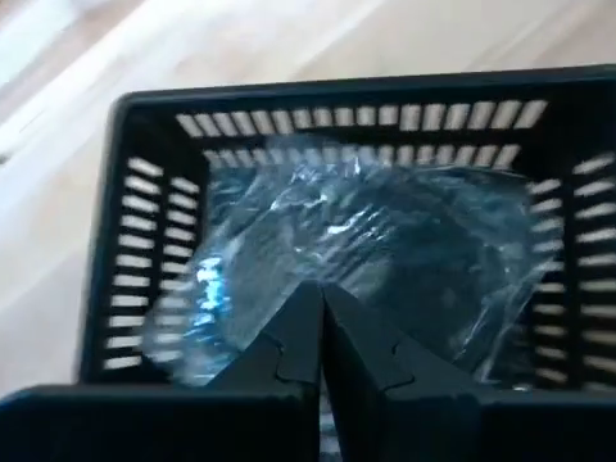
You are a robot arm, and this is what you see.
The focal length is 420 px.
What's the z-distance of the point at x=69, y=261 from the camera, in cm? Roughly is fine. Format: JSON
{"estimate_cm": 19}

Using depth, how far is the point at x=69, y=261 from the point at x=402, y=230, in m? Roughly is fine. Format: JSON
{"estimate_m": 0.15}

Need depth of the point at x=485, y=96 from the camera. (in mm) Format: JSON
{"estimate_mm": 121}

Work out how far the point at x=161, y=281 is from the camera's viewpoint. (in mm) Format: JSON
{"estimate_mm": 153}

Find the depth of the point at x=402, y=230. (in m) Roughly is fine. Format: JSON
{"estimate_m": 0.15}

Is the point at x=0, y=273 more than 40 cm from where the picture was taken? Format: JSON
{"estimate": false}

